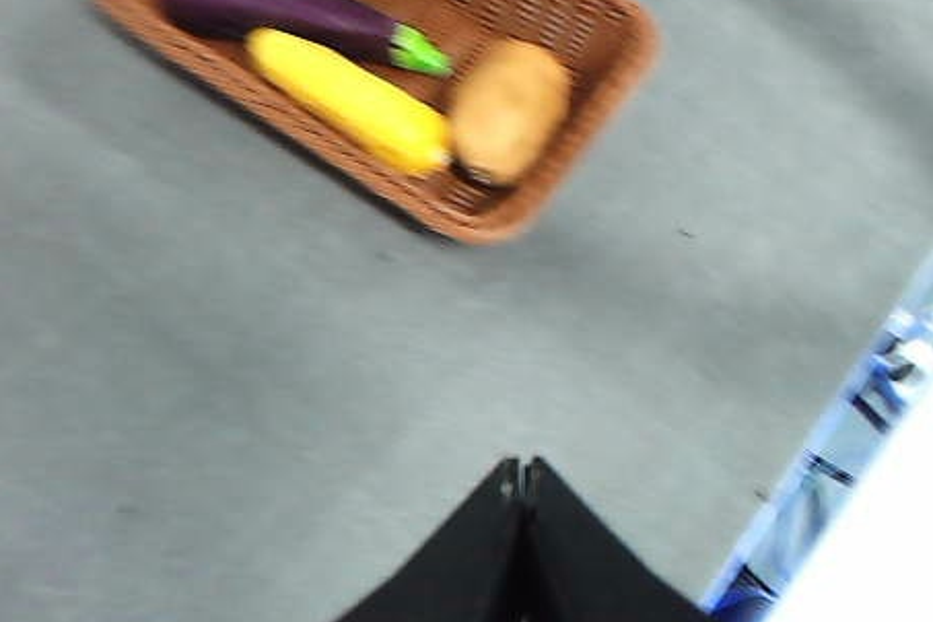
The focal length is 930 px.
The real-world length of the corn at x=404, y=132 comes to approximately 14 cm.
In reality, the potato at x=513, y=97 is 6 cm wide.
In real life, the potato at x=513, y=97 is about 9 cm long.
The true width of the corn at x=404, y=132 is 4 cm.
The camera is separated from the eggplant at x=211, y=1 by 56 cm.
